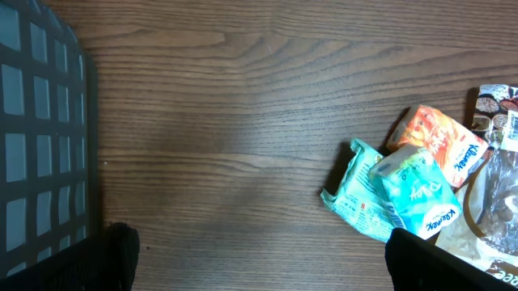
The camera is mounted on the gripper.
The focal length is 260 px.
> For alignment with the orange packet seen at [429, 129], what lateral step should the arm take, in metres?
Right 0.163 m.
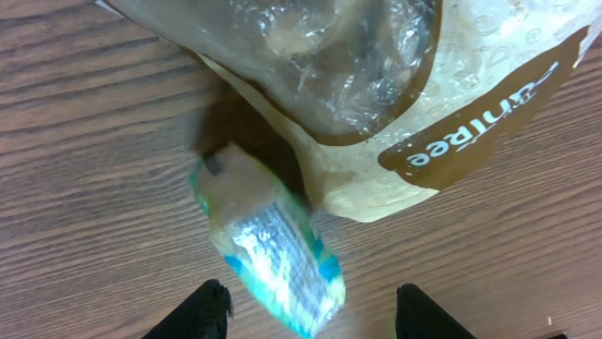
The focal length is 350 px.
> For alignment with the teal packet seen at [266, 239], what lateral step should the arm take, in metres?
Left 0.018 m.
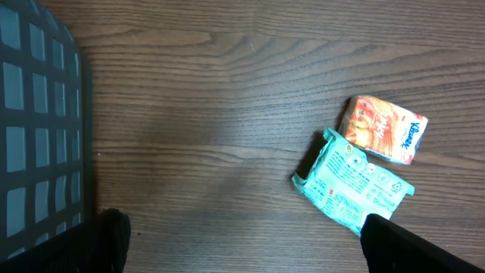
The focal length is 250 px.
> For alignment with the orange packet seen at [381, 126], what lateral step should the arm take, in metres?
Right 0.141 m.
